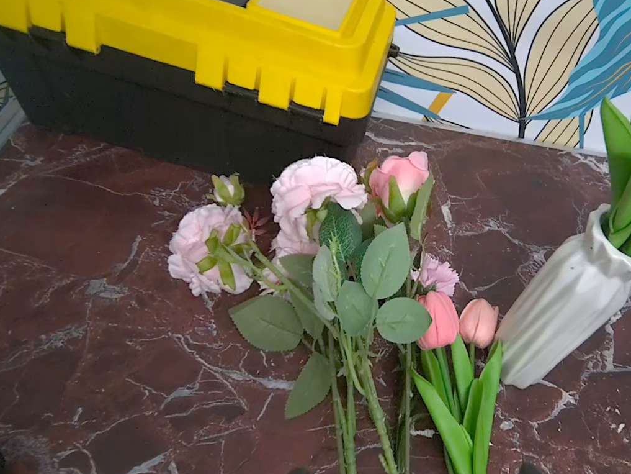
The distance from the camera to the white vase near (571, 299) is 26.2 centimeters.
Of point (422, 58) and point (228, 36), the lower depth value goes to point (228, 36).
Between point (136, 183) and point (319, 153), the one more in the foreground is point (319, 153).
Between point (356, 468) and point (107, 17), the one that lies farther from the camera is point (107, 17).
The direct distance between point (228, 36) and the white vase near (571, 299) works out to 32.4 centimeters.
